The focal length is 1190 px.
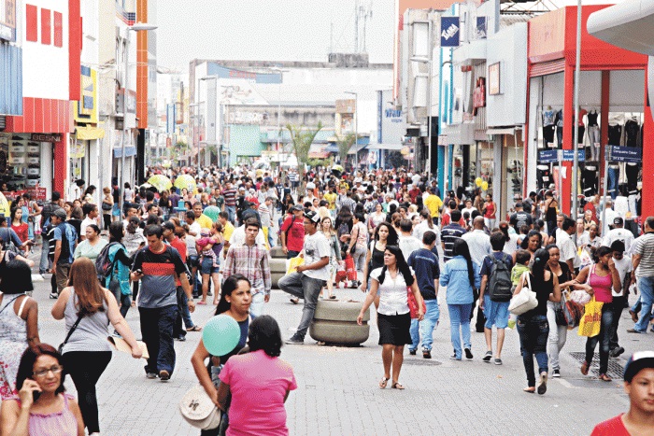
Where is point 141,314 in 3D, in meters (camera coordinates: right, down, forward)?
(-1.91, 0.99, 12.23)

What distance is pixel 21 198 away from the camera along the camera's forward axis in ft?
93.7

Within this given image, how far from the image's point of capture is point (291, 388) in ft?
22.4

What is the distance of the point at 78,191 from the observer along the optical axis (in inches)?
1583

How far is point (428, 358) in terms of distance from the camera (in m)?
14.9

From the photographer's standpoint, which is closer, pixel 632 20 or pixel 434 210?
pixel 632 20

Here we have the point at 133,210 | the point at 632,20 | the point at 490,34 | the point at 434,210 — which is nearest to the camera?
the point at 632,20

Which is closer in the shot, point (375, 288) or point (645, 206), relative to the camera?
point (375, 288)

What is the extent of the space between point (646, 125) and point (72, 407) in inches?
977

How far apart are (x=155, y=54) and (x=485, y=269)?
6036 cm

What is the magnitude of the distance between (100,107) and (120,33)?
7.15 m

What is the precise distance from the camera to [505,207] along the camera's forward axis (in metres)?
44.1

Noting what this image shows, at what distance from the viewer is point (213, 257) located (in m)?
19.3

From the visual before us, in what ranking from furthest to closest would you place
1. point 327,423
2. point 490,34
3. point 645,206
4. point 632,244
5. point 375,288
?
point 490,34
point 645,206
point 632,244
point 375,288
point 327,423

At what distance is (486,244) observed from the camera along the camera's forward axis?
16453 mm

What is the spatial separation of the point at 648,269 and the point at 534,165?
2076 cm

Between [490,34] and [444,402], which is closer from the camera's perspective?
[444,402]

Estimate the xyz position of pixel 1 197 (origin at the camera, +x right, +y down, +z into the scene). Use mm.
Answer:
(-7085, -447, 25906)

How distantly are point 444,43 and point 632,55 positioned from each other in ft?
89.8

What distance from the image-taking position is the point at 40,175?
38.7 metres

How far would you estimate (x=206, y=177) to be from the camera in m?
57.1

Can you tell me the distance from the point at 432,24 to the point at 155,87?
58.6ft

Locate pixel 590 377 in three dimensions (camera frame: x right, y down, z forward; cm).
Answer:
(307, 186, 1388)
